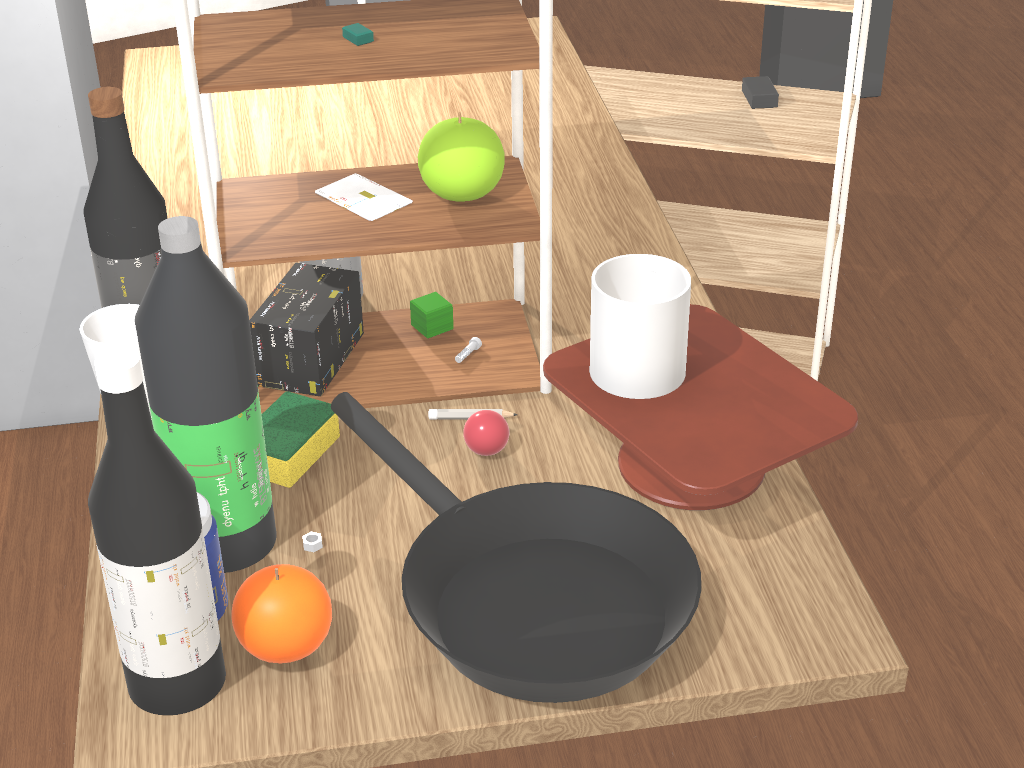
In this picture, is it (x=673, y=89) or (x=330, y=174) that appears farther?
(x=673, y=89)

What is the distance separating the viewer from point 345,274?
1.57 meters

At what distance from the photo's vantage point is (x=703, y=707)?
47.58 inches

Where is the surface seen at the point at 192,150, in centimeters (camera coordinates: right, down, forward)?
(-40.8, -29.8, 199.0)

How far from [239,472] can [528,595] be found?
0.26 m

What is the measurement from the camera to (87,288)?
2.70 metres

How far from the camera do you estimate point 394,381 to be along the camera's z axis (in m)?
1.55

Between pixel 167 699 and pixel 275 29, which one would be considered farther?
pixel 275 29

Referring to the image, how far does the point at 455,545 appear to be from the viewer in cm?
131.7

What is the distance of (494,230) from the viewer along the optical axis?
4.753 feet

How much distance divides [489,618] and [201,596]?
0.24 m

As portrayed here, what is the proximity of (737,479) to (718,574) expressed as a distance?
3.51 inches

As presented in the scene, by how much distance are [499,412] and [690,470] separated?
262 millimetres

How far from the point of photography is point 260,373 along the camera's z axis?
1531mm

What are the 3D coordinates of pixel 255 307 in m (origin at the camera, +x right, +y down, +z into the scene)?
(-0.276, -0.082, 1.675)

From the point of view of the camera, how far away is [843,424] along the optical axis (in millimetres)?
1341
